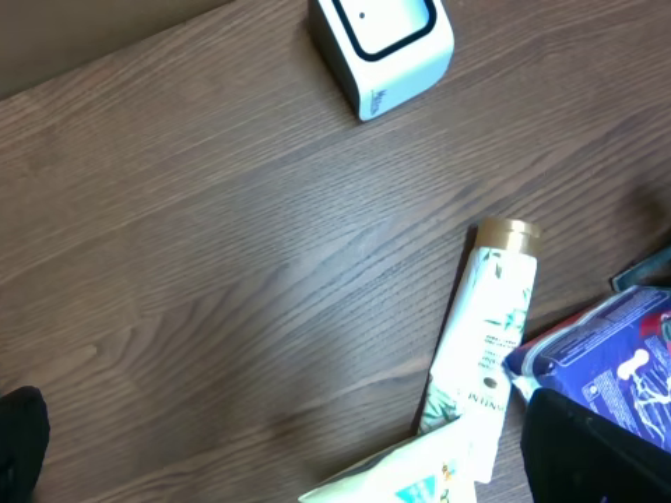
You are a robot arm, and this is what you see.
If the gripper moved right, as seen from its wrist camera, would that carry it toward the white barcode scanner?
Yes.
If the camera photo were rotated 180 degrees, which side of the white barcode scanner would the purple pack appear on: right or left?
Left.
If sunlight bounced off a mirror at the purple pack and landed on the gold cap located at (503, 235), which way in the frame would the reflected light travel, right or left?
Left.
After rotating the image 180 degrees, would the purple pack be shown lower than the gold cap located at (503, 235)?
No.
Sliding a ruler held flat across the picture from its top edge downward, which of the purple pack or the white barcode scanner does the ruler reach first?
The white barcode scanner.
